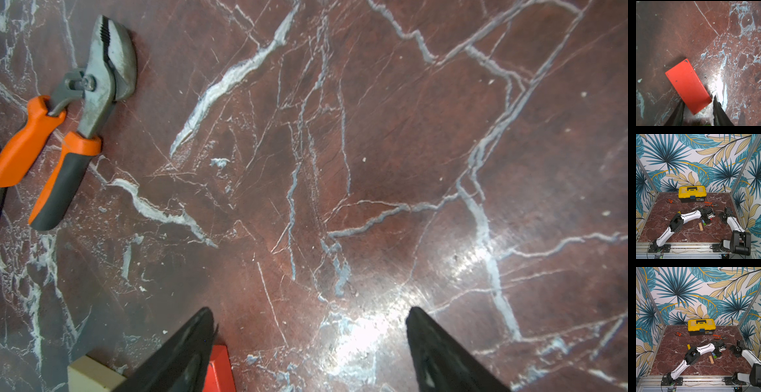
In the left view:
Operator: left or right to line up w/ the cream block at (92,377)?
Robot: Should be left.
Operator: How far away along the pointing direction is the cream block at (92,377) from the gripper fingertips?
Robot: Approximately 2.0 in.
